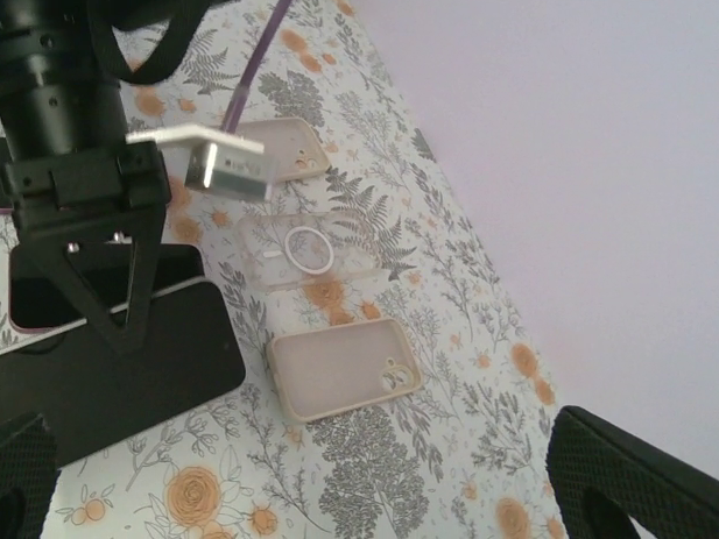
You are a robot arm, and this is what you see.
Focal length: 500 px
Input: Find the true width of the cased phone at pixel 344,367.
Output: 0.076 m.
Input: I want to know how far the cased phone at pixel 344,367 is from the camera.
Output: 0.458 m.
